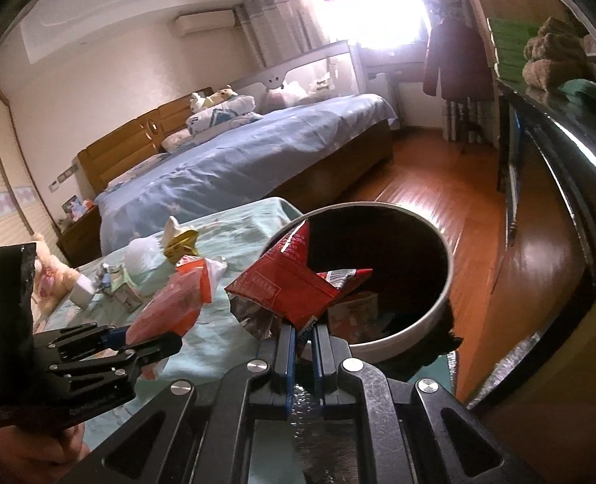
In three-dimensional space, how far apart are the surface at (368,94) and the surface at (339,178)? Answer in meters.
0.77

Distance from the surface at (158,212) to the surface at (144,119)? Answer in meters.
2.29

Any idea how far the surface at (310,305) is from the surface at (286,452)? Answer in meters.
0.15

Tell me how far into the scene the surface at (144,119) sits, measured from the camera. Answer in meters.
2.10

